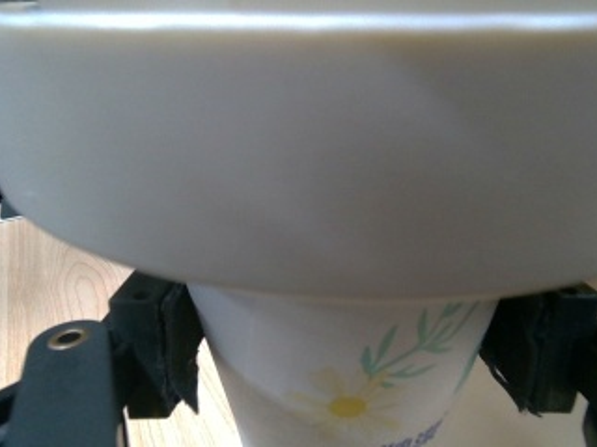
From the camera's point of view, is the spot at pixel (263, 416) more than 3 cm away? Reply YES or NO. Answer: YES
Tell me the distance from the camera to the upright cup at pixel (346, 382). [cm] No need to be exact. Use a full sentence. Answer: The range from the camera to the upright cup at pixel (346, 382) is 7 cm.
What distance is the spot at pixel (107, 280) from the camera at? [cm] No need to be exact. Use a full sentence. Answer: Seen from the camera, the spot at pixel (107, 280) lies at a depth of 30 cm.
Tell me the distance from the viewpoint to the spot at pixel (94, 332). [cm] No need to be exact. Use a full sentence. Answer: The spot at pixel (94, 332) appears at a camera distance of 7 cm.
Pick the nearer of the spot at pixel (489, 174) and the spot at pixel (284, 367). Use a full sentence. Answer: Between the spot at pixel (489, 174) and the spot at pixel (284, 367), the one that comes first in depth is the spot at pixel (489, 174).
